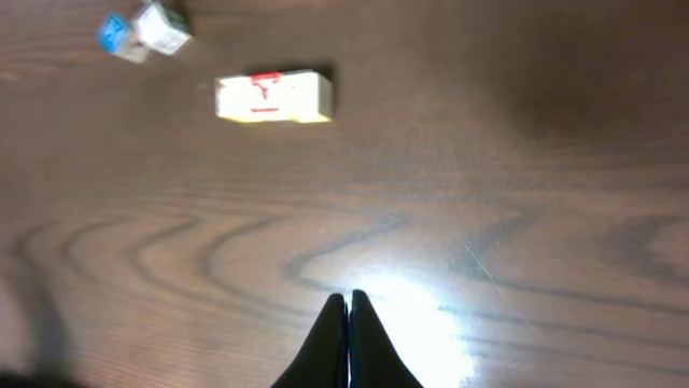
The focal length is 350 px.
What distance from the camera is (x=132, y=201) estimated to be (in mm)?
364

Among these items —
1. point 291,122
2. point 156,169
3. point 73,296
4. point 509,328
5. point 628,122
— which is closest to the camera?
point 628,122

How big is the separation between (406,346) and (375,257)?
70mm

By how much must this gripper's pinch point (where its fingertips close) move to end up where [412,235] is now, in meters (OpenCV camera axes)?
(0.053, -0.003, 0.163)

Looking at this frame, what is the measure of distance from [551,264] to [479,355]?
0.079 metres

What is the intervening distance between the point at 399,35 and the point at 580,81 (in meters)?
0.125

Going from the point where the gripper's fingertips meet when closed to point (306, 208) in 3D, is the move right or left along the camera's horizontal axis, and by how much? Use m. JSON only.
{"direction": "left", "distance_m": 0.029}

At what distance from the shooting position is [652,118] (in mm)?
206

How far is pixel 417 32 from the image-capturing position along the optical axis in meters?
0.256

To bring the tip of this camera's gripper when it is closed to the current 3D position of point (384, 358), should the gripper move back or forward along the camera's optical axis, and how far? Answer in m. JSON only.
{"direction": "back", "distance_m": 0.035}

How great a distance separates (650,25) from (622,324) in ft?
0.594

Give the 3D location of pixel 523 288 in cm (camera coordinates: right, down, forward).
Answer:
(12.2, 6.4, 23.2)

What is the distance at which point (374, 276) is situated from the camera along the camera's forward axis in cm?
26.9

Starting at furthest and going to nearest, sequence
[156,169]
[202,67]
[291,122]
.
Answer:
[156,169], [202,67], [291,122]

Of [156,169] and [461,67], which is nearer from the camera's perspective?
[461,67]

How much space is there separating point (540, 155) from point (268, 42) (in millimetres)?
233

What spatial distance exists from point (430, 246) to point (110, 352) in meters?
0.366

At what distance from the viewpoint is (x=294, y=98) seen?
25.9 cm

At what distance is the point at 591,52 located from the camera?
217 mm

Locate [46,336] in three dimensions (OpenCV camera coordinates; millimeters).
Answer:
(-355, 174, 418)

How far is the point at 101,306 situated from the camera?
38.2 centimetres

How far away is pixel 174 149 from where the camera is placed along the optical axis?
342 millimetres

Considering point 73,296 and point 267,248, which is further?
point 73,296

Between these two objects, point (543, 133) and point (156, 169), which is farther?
point (156, 169)

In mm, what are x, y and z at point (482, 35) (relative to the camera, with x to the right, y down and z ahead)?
(98, -109, 240)

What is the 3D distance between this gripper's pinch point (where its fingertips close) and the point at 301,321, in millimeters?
213

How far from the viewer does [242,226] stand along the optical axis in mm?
313
